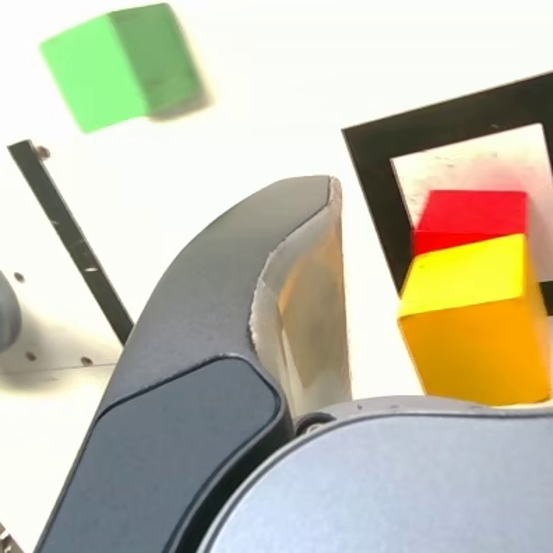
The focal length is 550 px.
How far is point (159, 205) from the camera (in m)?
0.285
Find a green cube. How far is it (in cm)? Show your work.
Location: (122, 64)
Endpoints: (62, 92), (183, 44)
Span in pixels = √((183 - 62)² + (92 - 44)²) = 130 px
Actual span ≈ 5.4 cm
Distance = focal length × actual span / span in pixels = 550 × 5.4 / 130 = 22.8 cm
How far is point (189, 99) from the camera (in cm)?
25.2
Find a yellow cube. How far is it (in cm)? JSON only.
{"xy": [472, 309], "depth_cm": 16.4}
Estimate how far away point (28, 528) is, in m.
0.512
